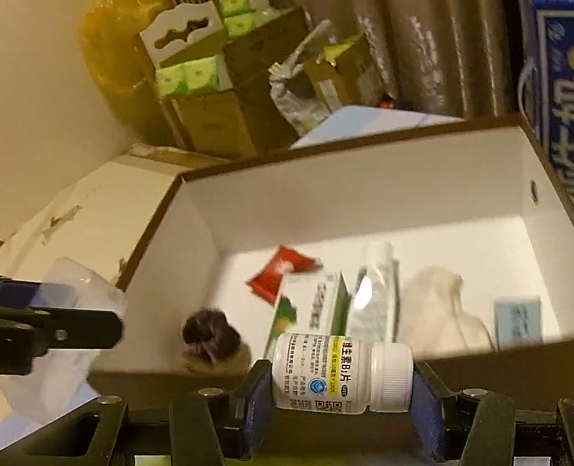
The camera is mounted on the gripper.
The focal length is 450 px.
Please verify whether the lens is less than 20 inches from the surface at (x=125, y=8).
No
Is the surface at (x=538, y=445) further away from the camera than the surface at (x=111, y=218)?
No
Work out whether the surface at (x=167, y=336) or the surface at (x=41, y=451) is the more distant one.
surface at (x=167, y=336)
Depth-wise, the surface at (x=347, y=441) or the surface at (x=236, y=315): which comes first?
surface at (x=347, y=441)
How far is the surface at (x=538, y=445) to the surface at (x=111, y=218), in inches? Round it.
54
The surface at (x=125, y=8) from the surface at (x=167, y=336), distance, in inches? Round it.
53
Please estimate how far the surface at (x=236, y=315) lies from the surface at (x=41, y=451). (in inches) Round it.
15
